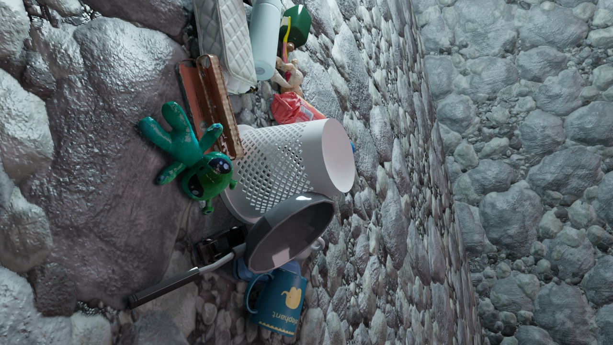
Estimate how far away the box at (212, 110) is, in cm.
74.3
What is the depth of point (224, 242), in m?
0.709
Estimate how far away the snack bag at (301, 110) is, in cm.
102.3
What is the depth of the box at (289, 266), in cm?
85.6
